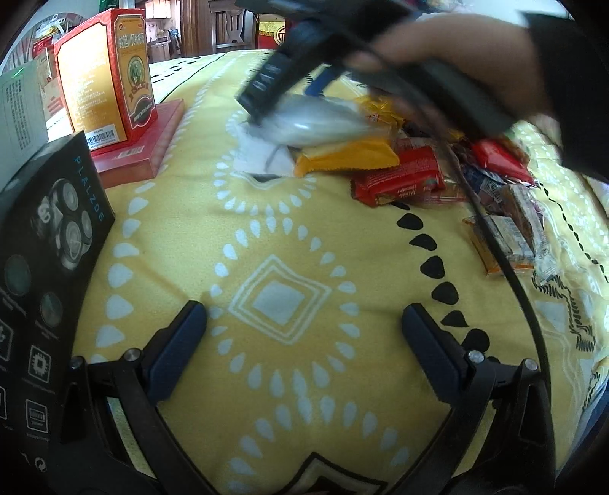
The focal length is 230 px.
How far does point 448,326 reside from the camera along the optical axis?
0.09 m

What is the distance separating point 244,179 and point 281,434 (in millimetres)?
147

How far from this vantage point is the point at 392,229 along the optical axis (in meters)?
0.13

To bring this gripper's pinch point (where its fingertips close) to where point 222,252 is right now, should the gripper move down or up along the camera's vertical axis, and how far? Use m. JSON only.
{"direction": "up", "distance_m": 0.030}

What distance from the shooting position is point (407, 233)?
0.433ft

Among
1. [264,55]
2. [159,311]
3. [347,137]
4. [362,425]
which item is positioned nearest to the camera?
[362,425]

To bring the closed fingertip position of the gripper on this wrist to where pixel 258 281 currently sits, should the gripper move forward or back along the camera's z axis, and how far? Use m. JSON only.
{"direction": "back", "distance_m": 0.024}

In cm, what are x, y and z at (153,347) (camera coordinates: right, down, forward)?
(-5.3, 3.8, 6.5)

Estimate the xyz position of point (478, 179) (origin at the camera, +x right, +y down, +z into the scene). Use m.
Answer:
(0.165, -0.058, 0.164)

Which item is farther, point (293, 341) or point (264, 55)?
point (264, 55)

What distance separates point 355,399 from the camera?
73mm

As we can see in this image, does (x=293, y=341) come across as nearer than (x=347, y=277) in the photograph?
Yes

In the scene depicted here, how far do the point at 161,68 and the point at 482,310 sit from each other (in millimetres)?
1025

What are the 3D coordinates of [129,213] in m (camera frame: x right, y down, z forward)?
(-0.116, -0.020, 0.127)

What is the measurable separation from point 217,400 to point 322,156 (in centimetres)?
15.2

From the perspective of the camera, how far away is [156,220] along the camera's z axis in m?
0.12

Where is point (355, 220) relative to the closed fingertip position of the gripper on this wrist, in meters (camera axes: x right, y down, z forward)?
(0.033, -0.048, 0.005)

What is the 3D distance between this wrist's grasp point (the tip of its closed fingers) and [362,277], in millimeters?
40

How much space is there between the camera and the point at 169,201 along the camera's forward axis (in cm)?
13.5

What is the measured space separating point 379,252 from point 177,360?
0.11 m

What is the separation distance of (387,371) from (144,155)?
0.22m

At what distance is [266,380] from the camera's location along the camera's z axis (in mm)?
77

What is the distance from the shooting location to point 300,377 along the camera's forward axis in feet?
0.26

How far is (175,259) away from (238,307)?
4.4cm

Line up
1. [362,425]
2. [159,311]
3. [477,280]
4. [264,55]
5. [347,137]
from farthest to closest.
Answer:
[264,55]
[347,137]
[477,280]
[159,311]
[362,425]

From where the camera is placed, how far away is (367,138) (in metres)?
0.14
